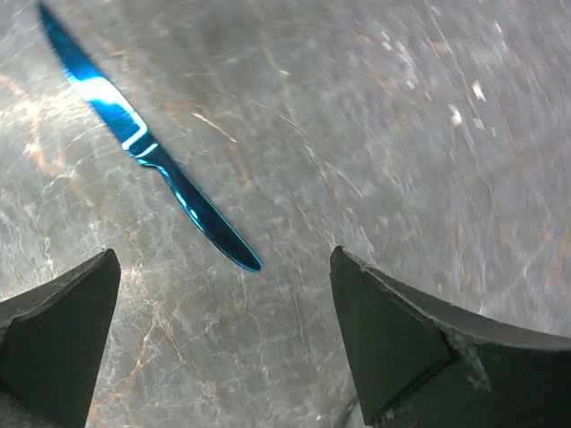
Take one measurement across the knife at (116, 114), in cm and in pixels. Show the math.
Physical span ≈ 20.0 cm
Opposite edges: (43, 27), (246, 268)
Span in pixels = sqrt((246 - 43)^2 + (268 - 27)^2) = 315 px
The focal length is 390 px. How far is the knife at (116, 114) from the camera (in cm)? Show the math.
Distance from the camera = focal length * physical span / span in pixels = 390 * 20.0 / 315 = 24.8 cm
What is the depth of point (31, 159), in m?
0.24
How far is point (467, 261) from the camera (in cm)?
28.0
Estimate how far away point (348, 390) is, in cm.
27.7
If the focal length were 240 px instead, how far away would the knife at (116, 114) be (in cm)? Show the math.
Distance from the camera = focal length * physical span / span in pixels = 240 * 20.0 / 315 = 15.2 cm
